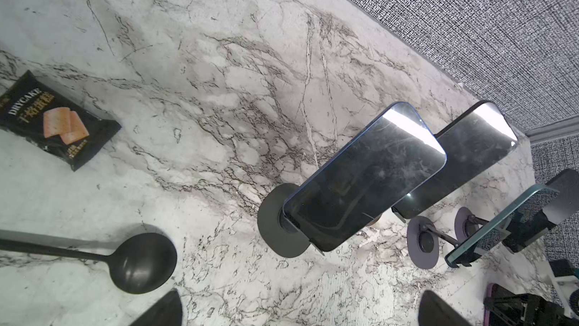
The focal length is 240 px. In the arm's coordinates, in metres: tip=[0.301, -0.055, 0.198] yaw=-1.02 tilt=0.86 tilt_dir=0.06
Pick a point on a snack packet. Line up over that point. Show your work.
Snack packet: at (30, 111)
Where the gripper would land: (212, 261)
Gap right in the image: about -0.152 m
Gap up in the image: about 0.115 m
Image right, in the arm's axes = (cos(yaw), sin(yaw)) = (cos(-1.02), sin(-1.02)) = (0.523, -0.852)
Image up, in the arm's axes = (-sin(yaw), cos(yaw)) = (0.852, 0.523)
Move = gap right * image right + gap up * image up = -0.152 * (0.523, -0.852) + 0.115 * (0.852, 0.523) = (0.018, 0.190) m
New position = tip + move = (0.301, -0.055) + (0.018, 0.190) = (0.319, 0.135) m
Distance to move = sqrt(0.018^2 + 0.190^2) = 0.191 m
Already lined up (within 0.02 m)? 0.191 >= 0.02, so no
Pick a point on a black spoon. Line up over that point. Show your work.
Black spoon: at (142, 262)
Where the gripper would land: (212, 261)
Gap right in the image: about -0.061 m
Gap up in the image: about 0.004 m
Image right, in the arm's axes = (cos(yaw), sin(yaw)) = (cos(-1.02), sin(-1.02)) = (0.523, -0.852)
Image up, in the arm's axes = (-sin(yaw), cos(yaw)) = (0.852, 0.523)
Move = gap right * image right + gap up * image up = -0.061 * (0.523, -0.852) + 0.004 * (0.852, 0.523) = (-0.028, 0.054) m
New position = tip + move = (0.301, -0.055) + (-0.028, 0.054) = (0.273, -0.001) m
Distance to move = sqrt((-0.028)^2 + 0.054^2) = 0.061 m
Already lined up (within 0.02 m)? 0.061 >= 0.02, so no
